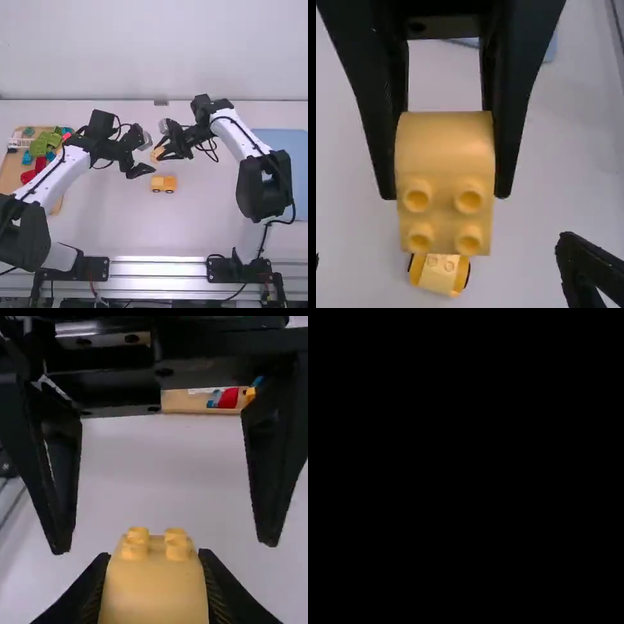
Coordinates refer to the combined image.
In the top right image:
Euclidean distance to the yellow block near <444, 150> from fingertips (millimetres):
41
